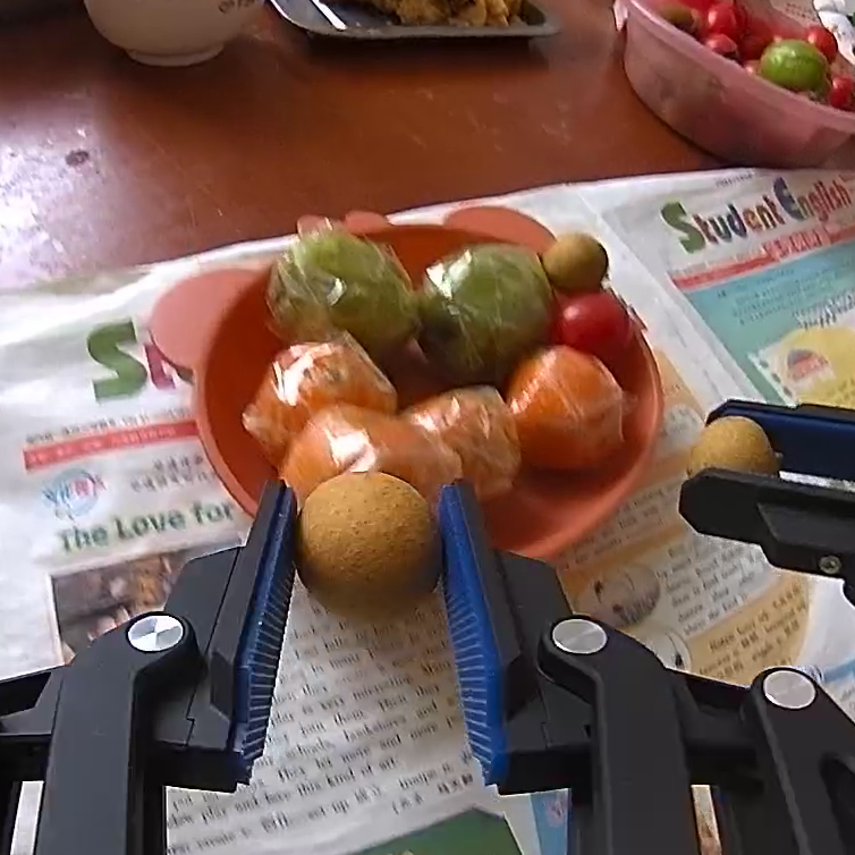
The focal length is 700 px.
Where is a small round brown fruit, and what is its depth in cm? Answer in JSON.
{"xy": [367, 541], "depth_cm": 10.8}
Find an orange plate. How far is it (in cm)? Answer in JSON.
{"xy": [637, 454], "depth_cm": 21.1}
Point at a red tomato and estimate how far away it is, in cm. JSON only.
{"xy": [592, 323], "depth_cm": 23.1}
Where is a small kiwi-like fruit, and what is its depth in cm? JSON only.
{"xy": [575, 261], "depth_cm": 24.0}
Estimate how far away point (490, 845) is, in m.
0.15
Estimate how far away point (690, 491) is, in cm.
14.5
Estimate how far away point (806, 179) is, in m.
0.38
